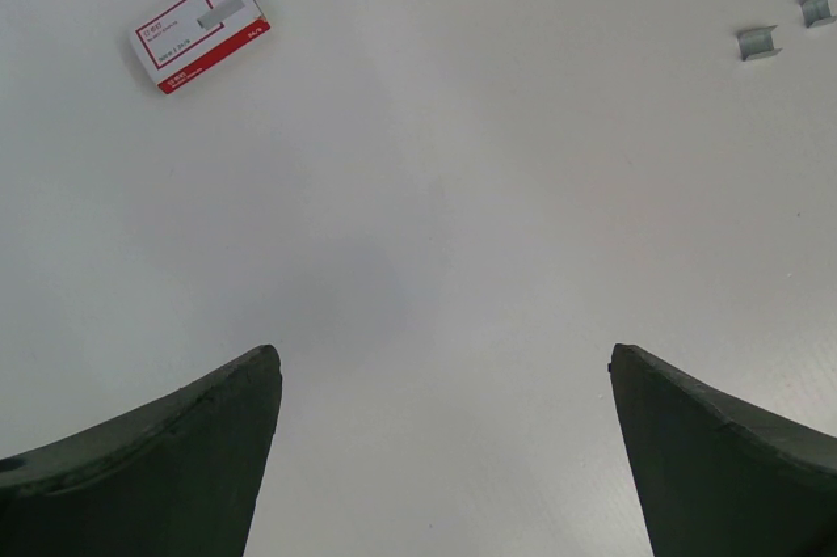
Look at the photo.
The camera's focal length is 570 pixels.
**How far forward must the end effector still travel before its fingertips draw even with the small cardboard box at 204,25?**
8.6 in.

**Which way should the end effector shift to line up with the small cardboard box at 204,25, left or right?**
Left.

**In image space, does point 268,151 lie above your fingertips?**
Yes.

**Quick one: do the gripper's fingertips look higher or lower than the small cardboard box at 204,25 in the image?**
Lower.

